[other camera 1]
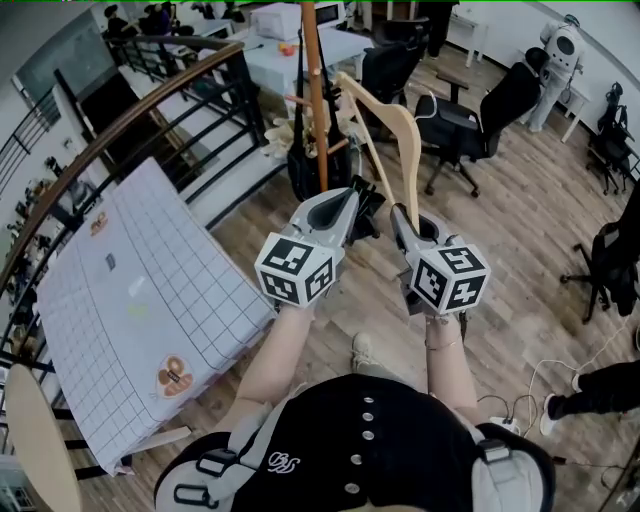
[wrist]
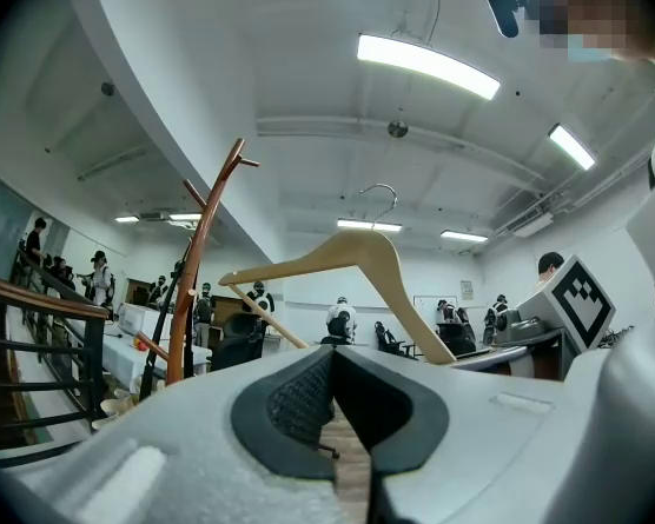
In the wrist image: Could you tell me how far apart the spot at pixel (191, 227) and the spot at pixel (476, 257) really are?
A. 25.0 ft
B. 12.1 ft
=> A
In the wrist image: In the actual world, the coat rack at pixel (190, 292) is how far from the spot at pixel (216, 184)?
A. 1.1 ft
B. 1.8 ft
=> A
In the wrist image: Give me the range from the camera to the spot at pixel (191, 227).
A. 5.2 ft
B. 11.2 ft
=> B
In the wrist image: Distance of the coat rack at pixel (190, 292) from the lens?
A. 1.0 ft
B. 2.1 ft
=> A
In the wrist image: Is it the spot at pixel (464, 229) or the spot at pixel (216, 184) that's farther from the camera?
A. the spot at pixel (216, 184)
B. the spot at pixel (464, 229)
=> B
